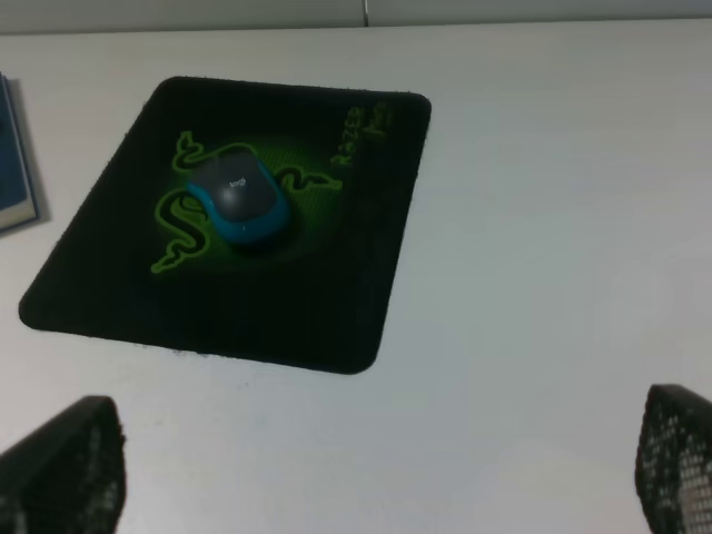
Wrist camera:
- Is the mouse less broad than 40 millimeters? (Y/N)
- N.
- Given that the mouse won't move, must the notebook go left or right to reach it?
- Right.
